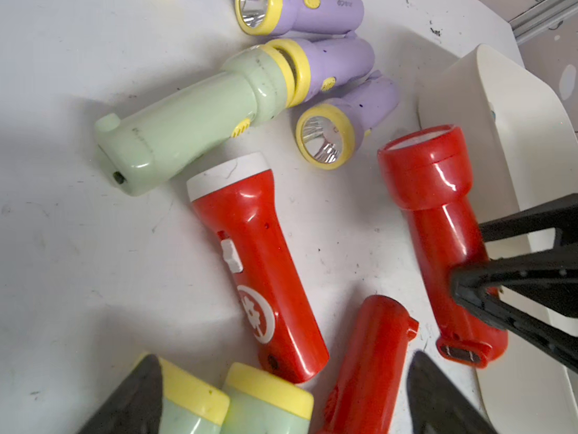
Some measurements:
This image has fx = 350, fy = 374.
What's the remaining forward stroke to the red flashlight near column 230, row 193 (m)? I'd say 0.093 m.
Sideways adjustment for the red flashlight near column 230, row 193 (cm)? Around 2.7 cm to the left.
